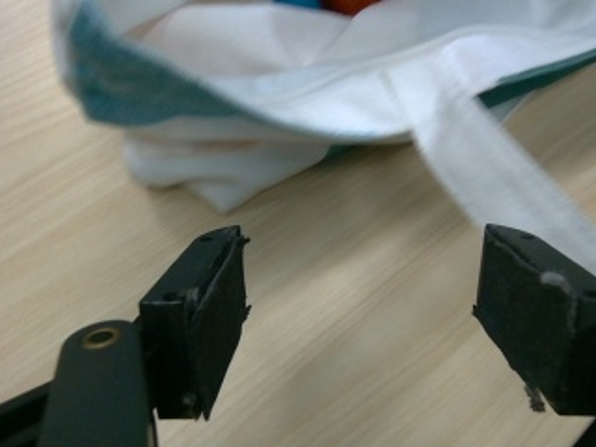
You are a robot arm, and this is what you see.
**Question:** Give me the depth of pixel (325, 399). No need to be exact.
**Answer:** 14cm

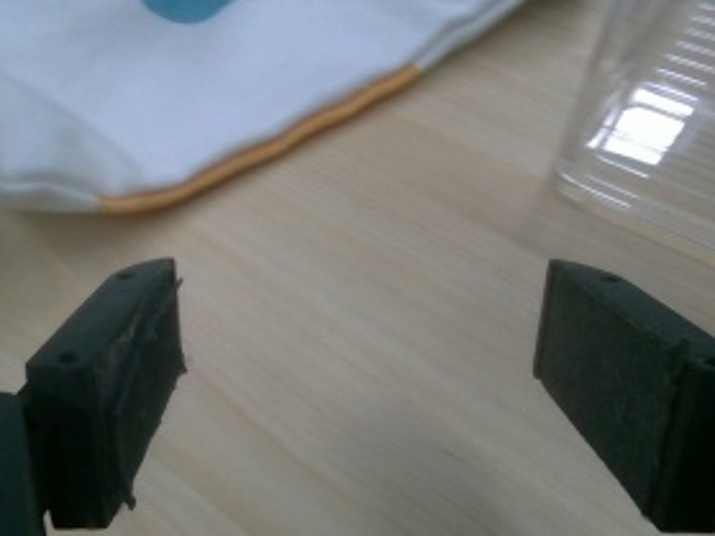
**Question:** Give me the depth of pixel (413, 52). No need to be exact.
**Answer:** 21cm

